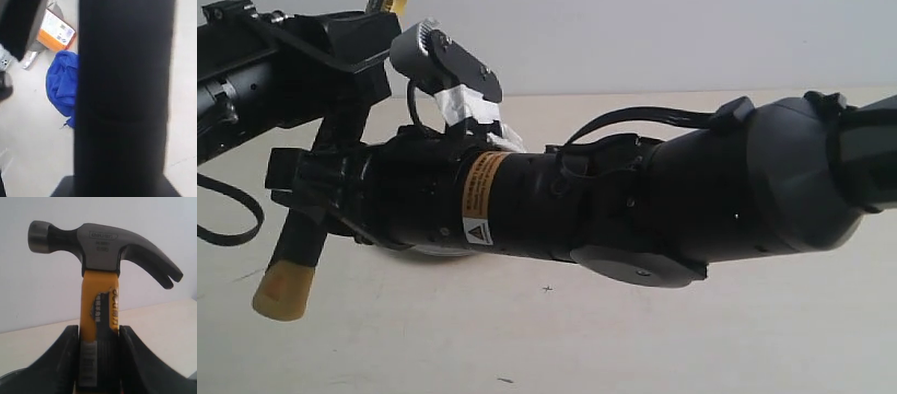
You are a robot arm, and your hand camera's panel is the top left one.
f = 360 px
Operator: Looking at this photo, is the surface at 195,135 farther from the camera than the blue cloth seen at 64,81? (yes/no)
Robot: No
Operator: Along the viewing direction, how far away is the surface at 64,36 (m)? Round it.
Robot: 1.03 m
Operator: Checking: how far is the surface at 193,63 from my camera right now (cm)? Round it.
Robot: 53 cm
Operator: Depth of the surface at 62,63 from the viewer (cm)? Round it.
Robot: 80 cm
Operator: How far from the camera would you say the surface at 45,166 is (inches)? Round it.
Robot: 29 in
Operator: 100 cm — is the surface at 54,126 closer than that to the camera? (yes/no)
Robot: Yes
